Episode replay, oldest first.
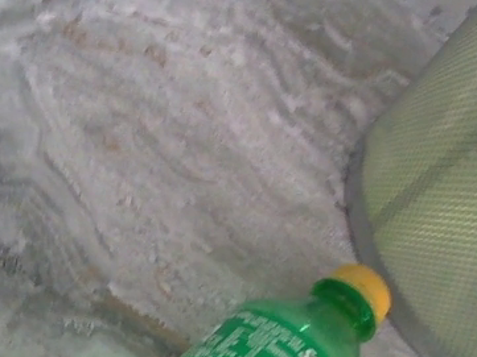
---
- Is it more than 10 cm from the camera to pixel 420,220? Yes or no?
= yes
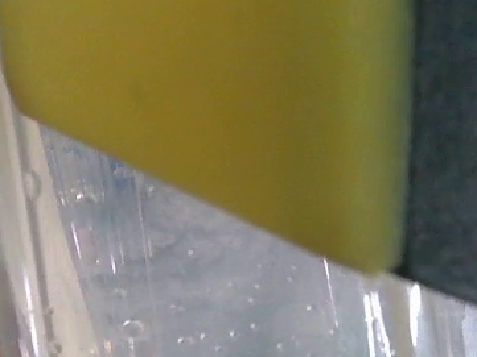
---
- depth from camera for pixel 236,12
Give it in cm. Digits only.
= 3.5
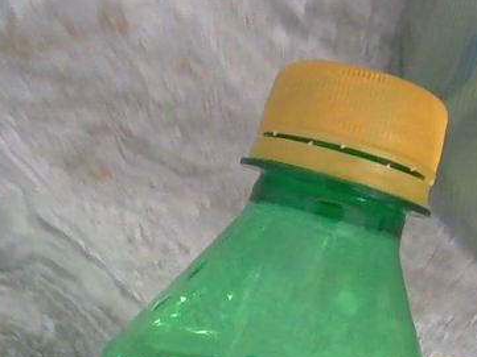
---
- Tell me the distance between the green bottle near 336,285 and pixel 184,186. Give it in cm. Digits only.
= 15.9
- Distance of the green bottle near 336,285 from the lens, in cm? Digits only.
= 7.2
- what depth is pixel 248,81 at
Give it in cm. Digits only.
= 24.2
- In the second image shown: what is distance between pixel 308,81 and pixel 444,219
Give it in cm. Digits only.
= 1.4
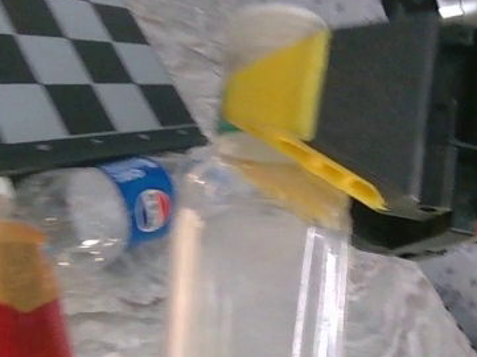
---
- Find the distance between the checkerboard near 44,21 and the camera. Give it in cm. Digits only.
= 36.3
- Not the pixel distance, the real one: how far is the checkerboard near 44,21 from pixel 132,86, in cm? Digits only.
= 7.3
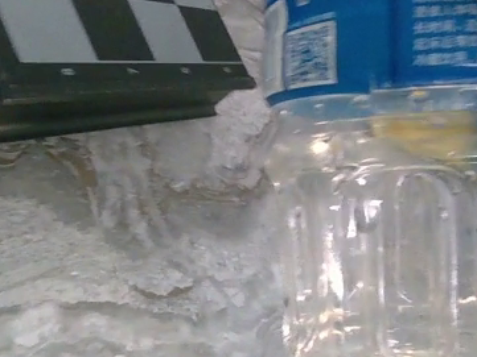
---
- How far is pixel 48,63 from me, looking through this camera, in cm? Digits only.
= 23.2
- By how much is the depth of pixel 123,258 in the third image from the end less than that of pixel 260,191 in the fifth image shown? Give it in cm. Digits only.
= 15.6
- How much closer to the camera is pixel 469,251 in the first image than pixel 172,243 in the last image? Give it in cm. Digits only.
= 8.0
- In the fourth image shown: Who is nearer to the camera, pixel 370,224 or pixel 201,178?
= pixel 201,178
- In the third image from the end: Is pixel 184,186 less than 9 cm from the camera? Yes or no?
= no
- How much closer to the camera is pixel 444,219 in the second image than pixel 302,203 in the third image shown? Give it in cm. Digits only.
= 4.3
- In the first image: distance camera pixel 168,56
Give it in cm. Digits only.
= 30.6
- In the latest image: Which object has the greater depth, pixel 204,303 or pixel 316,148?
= pixel 204,303
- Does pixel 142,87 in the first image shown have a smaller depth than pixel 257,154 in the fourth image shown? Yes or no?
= no
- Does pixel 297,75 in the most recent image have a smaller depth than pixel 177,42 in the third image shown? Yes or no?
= yes
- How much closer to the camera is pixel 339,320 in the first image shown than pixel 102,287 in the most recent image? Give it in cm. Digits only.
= 5.7
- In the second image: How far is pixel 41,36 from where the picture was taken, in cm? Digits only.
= 4.8
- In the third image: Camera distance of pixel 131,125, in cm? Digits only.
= 23.3
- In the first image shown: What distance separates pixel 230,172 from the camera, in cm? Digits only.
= 27.7
